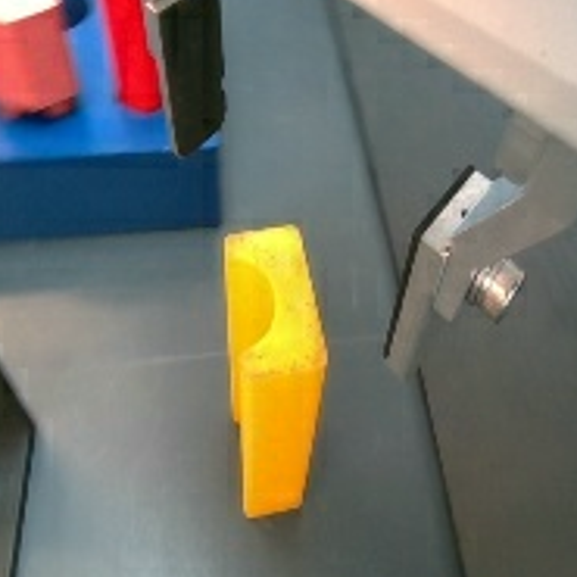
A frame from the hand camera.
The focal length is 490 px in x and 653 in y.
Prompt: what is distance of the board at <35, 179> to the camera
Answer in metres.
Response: 0.279 m

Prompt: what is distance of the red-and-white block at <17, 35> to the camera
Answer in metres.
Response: 0.248 m

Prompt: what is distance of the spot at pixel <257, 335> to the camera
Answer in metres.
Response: 0.200 m

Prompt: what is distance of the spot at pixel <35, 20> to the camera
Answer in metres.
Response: 0.250 m

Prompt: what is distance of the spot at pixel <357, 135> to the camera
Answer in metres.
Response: 0.372 m

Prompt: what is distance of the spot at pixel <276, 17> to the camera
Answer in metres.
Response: 0.444 m

